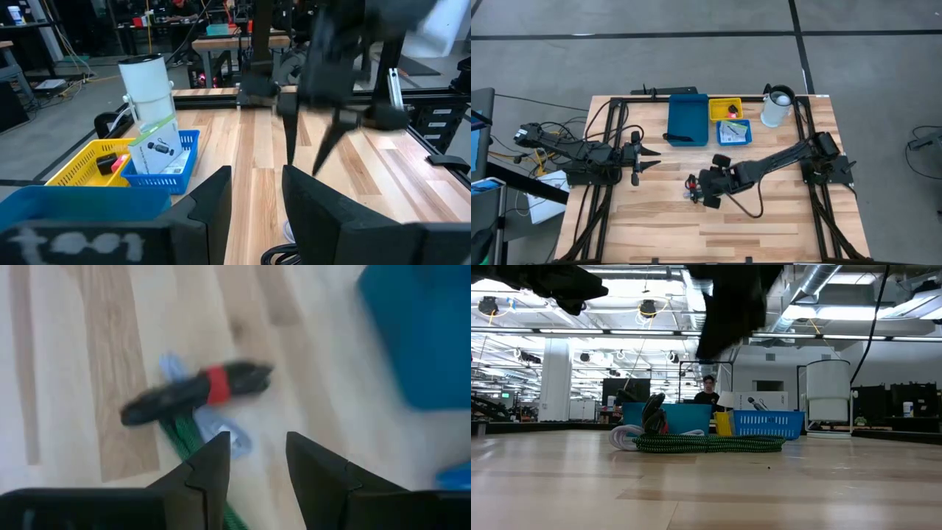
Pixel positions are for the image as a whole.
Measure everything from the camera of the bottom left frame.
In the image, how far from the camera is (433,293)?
0.194 metres

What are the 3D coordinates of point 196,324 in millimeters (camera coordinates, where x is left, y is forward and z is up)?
(40, 243, 76)

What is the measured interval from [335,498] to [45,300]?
0.292 metres

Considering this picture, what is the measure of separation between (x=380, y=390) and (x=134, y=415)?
24.4 centimetres

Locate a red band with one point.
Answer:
[218,385]

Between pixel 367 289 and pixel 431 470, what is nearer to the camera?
pixel 431 470

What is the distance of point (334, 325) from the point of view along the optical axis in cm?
26.6

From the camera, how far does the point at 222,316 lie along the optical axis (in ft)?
0.817

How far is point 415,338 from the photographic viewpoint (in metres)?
0.217

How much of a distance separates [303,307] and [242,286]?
0.071 metres

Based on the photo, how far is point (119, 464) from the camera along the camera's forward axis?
0.200 metres

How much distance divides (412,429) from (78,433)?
1.054ft

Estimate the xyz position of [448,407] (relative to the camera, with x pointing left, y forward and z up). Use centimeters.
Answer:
(-19.4, 21.5, -0.8)

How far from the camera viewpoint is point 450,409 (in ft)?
0.710

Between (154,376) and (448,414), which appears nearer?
(154,376)

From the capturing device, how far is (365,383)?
0.253m

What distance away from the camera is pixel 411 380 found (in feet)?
0.766

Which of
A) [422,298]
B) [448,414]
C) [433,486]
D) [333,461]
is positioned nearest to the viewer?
[333,461]
